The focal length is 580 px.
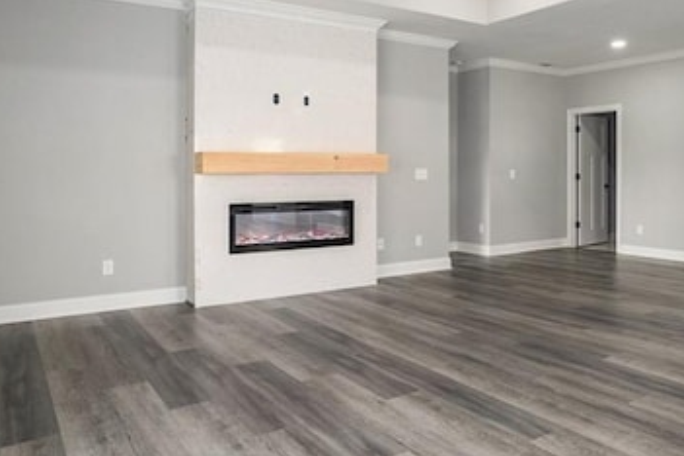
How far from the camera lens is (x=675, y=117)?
22.8 ft

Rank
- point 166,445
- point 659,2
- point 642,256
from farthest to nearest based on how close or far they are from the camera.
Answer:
point 642,256 > point 659,2 > point 166,445

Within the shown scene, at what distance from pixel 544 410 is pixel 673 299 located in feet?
9.73

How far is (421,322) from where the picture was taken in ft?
15.0

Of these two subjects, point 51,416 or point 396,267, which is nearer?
point 51,416

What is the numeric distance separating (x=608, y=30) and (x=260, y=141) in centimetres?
390

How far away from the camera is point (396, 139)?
6.58m

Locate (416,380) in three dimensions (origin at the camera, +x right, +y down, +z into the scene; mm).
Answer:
(430, 839, 3345)

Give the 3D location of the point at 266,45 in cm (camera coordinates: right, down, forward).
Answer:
(-68, -170, 541)

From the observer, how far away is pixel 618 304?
4.87 metres

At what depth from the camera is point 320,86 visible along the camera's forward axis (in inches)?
225

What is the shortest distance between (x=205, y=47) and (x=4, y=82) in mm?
1512

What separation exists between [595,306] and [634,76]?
13.8 ft

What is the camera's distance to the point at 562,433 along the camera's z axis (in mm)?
2592

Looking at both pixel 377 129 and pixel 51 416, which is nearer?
pixel 51 416

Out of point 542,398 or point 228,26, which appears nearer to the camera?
point 542,398

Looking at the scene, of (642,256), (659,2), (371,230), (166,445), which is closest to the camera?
(166,445)

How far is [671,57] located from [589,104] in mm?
1410

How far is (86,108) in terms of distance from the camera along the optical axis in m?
5.15

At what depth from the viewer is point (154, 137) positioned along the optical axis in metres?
5.43

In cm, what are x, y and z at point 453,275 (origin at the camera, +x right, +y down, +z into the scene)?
(126, 52, 652)

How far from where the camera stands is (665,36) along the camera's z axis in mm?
6046

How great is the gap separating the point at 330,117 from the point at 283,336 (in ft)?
7.70
